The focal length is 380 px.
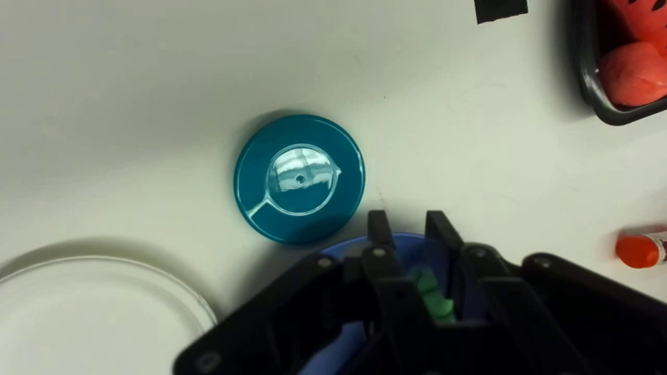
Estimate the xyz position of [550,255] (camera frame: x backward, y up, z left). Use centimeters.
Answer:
(-12.2, -2.2, -6.9)

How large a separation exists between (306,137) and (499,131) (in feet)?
0.57

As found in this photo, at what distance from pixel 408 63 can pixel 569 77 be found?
15.9cm

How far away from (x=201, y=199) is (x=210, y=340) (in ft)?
0.66

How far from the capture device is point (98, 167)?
0.25 meters

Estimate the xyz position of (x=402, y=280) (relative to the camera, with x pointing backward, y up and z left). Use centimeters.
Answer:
(-10.5, -2.5, -1.8)

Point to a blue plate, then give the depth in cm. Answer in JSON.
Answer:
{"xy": [412, 242], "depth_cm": 30.0}

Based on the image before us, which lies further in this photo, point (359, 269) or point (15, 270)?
point (15, 270)

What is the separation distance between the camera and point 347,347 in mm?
329

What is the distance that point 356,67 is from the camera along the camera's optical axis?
288 millimetres

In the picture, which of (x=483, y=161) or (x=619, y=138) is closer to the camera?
(x=483, y=161)

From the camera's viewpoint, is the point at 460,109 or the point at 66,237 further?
the point at 460,109

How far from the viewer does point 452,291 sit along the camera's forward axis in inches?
5.41

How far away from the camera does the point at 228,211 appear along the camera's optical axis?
28.2 cm

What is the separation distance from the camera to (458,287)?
130mm

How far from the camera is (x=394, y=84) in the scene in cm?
29.9

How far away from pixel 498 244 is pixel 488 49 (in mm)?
174

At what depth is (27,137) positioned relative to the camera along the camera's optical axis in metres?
0.24

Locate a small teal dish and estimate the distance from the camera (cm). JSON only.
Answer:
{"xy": [299, 179], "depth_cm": 28.7}
